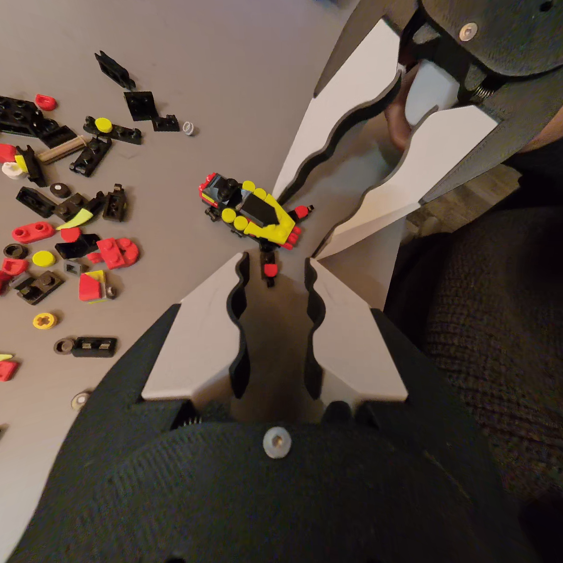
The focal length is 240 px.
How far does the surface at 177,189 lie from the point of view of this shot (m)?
0.151m.
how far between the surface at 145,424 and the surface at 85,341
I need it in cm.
8.6cm.
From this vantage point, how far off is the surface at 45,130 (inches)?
5.2in.
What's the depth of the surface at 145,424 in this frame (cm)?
5.7cm.
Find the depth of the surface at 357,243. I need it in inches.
7.3in.
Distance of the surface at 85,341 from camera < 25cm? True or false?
True.
